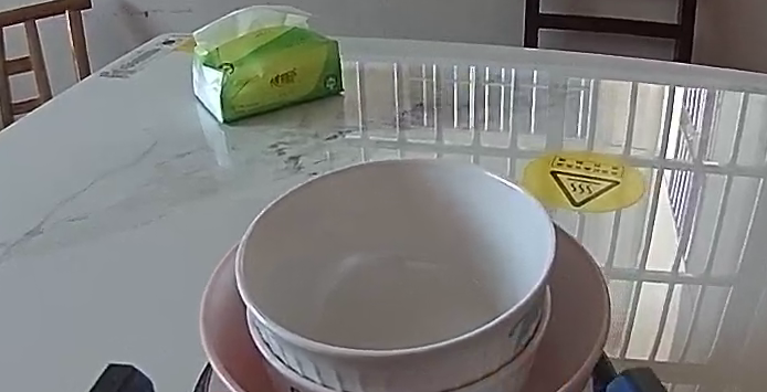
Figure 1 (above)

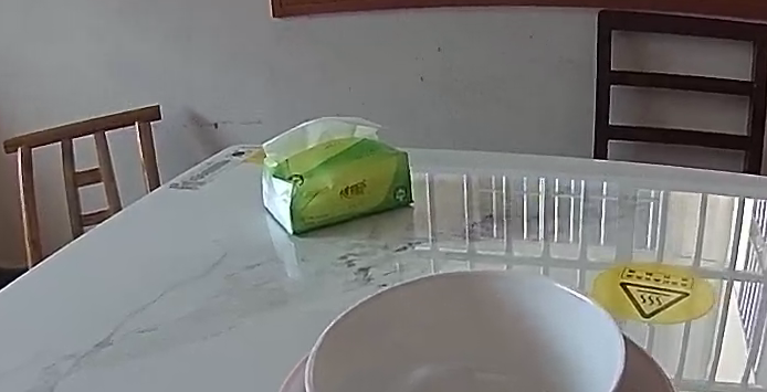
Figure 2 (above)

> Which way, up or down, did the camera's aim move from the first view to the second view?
Up
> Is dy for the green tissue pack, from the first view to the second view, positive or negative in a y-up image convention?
Negative
